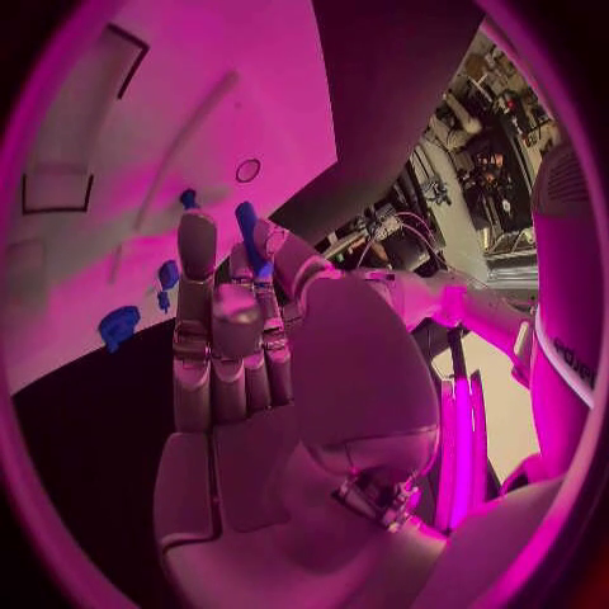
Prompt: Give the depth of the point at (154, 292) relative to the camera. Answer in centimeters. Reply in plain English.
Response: Around 17.9 cm.

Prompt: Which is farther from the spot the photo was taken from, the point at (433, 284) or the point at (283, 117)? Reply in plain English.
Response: The point at (433, 284) is farther.

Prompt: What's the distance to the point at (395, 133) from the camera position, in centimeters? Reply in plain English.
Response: I'd say 19.4 cm.

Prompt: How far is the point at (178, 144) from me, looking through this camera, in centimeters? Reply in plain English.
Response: Around 6.6 cm.

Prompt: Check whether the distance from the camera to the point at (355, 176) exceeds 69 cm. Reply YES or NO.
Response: NO

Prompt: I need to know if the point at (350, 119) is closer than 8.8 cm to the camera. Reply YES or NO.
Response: NO

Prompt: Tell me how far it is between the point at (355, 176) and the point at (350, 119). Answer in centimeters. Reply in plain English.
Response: That's roughly 15.5 cm.

